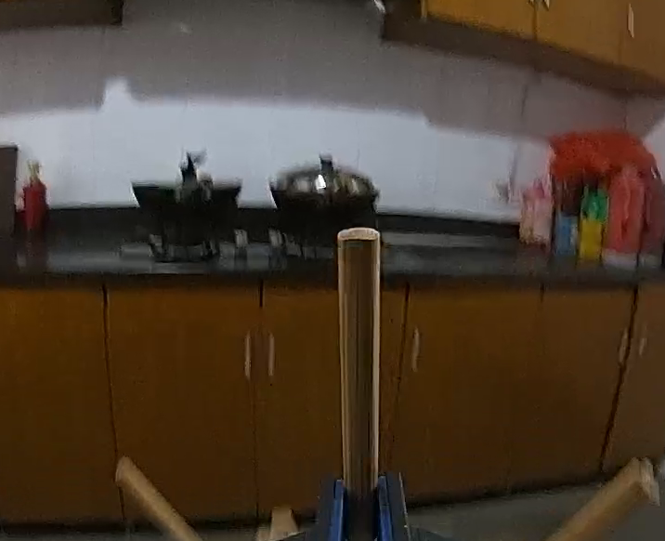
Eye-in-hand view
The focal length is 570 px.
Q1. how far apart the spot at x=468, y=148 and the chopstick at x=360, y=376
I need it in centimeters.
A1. 210.2 cm

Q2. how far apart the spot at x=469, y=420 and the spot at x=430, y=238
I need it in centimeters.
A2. 70.6 cm

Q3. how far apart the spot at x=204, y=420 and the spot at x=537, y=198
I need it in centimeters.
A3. 145.4 cm

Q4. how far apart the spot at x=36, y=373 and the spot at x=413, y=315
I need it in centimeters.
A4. 99.5 cm

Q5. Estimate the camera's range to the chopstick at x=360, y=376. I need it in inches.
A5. 3.9 in

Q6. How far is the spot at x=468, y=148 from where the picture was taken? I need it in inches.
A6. 82.1 in

